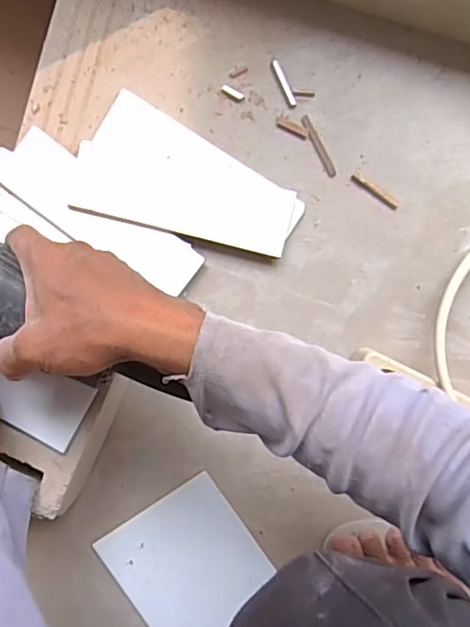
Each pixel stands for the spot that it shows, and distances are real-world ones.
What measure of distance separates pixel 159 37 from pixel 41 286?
0.989 ft

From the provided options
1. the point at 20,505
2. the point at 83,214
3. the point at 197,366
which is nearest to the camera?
the point at 197,366

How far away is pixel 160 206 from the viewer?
49.5 centimetres

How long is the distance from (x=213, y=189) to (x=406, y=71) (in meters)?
0.195

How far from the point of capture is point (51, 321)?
29.9 centimetres

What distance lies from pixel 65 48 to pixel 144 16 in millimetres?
77

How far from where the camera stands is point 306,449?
29.4 cm

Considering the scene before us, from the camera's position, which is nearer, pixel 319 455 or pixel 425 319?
pixel 319 455

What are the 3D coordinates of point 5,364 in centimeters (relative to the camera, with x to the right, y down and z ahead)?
(-13.9, 3.1, 31.7)

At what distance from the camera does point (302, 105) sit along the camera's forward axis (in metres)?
0.499

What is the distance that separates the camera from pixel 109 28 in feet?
1.645

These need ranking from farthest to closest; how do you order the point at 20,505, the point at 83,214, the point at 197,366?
1. the point at 83,214
2. the point at 20,505
3. the point at 197,366

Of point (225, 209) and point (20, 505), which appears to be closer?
point (20, 505)

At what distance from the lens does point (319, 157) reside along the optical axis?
50.0 centimetres

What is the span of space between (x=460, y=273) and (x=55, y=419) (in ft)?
1.166

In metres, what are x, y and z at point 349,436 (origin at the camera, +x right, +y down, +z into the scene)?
(0.059, 0.065, 0.283)

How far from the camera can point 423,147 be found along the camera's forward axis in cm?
49.9

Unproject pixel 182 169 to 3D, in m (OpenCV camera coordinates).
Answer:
(-0.049, -0.129, 0.496)

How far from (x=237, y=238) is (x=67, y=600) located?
39.1cm

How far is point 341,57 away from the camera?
1.627 feet

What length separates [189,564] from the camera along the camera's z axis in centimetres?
50.8

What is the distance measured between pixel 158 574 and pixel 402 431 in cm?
33.6

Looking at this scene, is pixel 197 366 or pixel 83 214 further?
pixel 83 214
